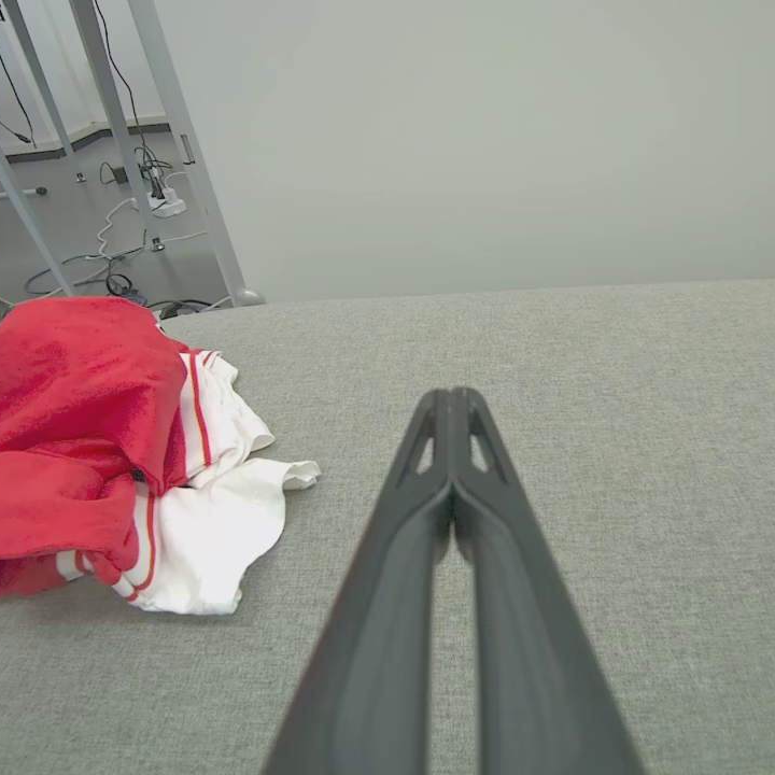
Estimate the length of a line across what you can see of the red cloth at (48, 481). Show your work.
Real span: about 13.7 cm
Edge pixels: (27, 302), (61, 582)
Apparent span = sqrt((61 - 27)^2 + (582 - 302)^2) = 282 px
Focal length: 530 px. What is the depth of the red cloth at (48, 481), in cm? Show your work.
Distance from the camera = focal length * real span / apparent span = 530 * 13.7 / 282 = 25.7 cm
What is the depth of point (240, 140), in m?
0.623
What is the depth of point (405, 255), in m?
0.697
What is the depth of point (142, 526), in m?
0.248
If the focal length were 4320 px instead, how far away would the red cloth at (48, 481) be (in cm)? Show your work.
Distance from the camera = focal length * real span / apparent span = 4320 * 13.7 / 282 = 209.9 cm
